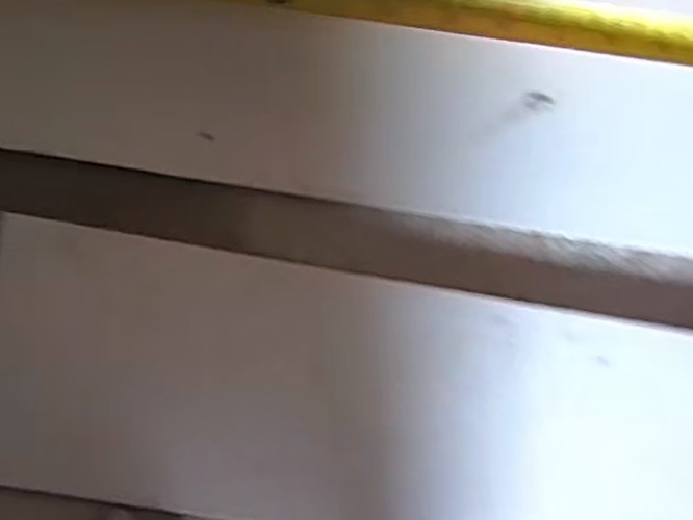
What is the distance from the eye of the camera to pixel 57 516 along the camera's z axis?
1.346ft

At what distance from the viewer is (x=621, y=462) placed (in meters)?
0.45

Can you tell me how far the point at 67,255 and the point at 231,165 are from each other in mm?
92

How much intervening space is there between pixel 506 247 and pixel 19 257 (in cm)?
24.5

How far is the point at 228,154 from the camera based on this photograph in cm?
37.3

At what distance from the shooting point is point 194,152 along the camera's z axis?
370 millimetres

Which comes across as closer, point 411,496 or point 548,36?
point 548,36

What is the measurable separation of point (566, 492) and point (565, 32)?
25.4cm

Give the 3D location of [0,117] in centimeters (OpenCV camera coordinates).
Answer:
(-17.0, -7.0, 34.2)

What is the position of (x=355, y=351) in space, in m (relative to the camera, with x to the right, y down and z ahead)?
(0.003, 0.045, 0.400)

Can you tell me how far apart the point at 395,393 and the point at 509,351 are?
0.06m

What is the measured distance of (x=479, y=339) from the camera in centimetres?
40.2

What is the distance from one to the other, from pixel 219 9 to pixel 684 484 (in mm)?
361

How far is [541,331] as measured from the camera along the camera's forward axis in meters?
0.41

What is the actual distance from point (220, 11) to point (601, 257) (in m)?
0.24

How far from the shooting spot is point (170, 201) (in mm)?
370

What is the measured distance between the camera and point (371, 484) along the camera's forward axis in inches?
16.86

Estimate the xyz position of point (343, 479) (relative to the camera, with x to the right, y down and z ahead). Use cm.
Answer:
(-0.4, 11.6, 42.6)

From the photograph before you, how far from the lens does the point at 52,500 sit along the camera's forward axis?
0.41m
